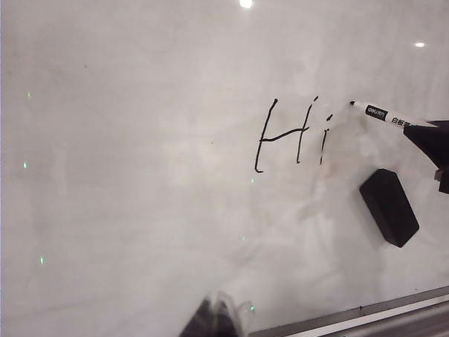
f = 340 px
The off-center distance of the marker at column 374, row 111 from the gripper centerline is 16.1 centimetres right.
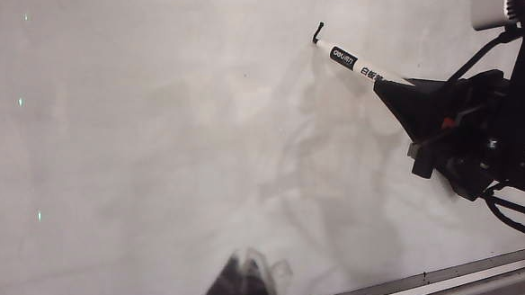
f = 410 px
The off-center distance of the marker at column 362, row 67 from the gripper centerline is 8.2 centimetres right.
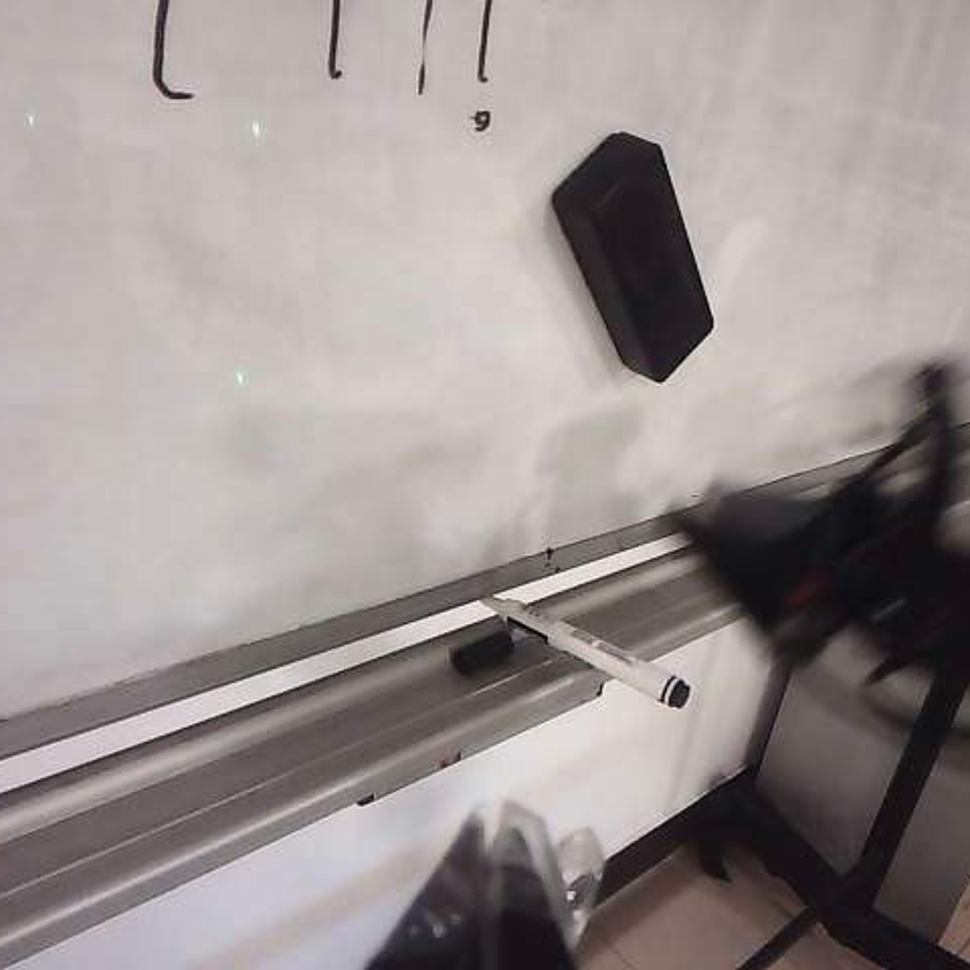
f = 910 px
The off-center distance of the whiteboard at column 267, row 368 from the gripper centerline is 11.1 centimetres left.
